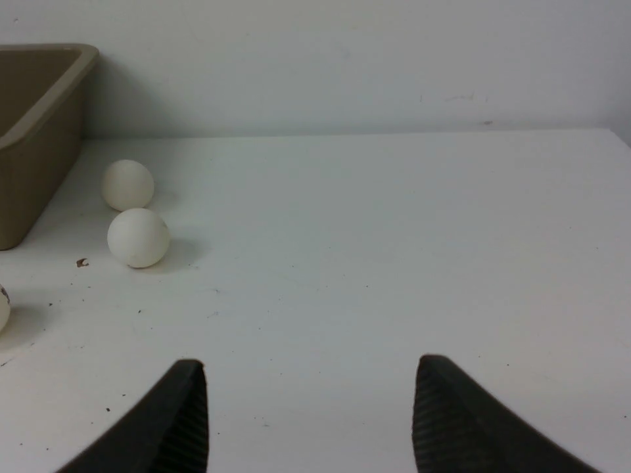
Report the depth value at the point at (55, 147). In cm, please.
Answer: 45.9
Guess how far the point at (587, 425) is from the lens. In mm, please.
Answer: 302
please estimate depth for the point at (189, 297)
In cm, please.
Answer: 38.1
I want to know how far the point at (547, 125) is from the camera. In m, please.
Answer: 0.600
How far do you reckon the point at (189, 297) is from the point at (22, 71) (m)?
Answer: 0.298
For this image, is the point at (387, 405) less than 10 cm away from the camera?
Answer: No.
